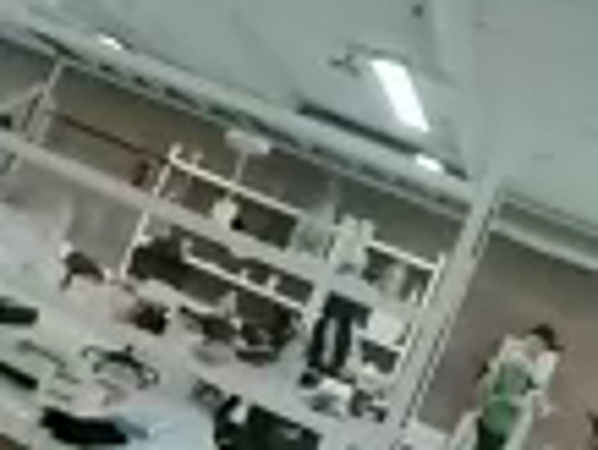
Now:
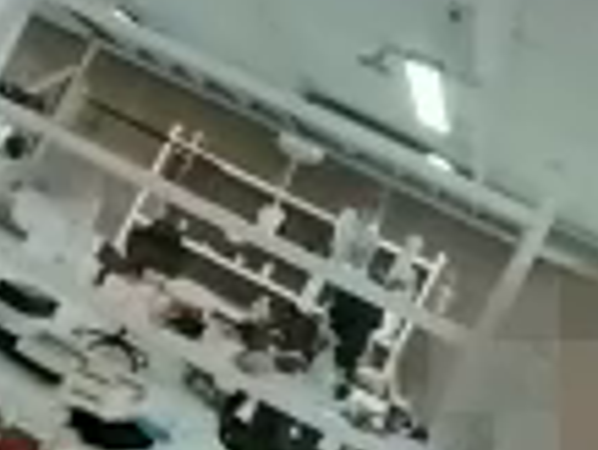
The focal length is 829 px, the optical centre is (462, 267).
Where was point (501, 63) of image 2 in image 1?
[469, 55]
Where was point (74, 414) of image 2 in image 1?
[47, 414]
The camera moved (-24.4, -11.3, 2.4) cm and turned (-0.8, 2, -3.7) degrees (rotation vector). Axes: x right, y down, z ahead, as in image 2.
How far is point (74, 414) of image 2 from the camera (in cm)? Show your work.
In image 1: (47, 414)
Lens distortion: too large to triangulate
Estimated depth: about 258.8 cm
